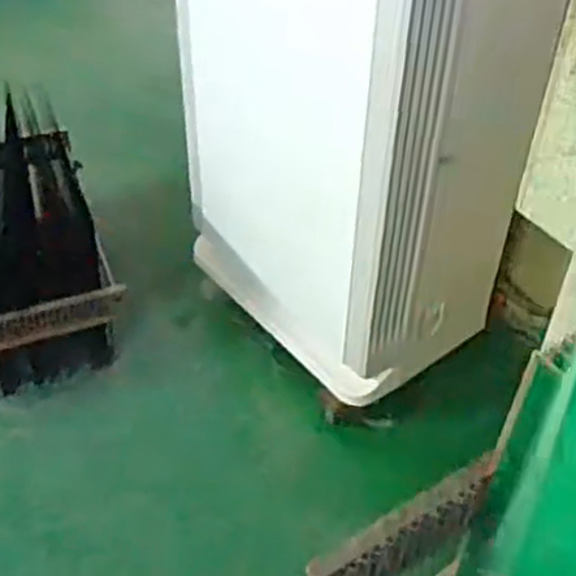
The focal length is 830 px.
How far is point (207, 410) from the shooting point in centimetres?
187.1

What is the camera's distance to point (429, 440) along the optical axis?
5.697ft

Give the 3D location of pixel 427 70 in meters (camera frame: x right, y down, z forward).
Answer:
(0.196, -0.306, 1.171)

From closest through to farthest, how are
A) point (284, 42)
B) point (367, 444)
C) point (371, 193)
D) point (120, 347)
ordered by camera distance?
point (371, 193), point (284, 42), point (367, 444), point (120, 347)

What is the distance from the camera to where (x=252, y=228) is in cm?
174.7

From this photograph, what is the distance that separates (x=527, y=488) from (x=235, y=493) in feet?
4.242

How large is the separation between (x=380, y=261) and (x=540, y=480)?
0.909 m

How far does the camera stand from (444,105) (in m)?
1.236

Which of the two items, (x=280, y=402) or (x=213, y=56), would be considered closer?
(x=213, y=56)

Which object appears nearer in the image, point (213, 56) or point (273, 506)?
point (213, 56)

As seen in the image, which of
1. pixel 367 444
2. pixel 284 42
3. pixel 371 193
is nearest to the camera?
pixel 371 193

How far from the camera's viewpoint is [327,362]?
1736 mm

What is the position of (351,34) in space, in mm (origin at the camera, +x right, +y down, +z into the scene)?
(119, -471, 1534)

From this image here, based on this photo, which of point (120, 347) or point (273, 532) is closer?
point (273, 532)

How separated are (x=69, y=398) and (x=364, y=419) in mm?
667

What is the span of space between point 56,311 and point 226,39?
2.073 ft

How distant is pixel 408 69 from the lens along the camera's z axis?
1157mm

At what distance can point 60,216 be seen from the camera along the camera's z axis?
1.842m

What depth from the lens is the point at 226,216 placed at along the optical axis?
1.755 m

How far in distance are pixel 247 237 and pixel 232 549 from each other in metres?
0.641

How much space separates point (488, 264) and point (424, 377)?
0.267 metres

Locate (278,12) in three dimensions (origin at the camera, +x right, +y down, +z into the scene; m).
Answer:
(-0.016, -0.509, 1.517)

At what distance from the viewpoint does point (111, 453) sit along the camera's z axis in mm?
1883
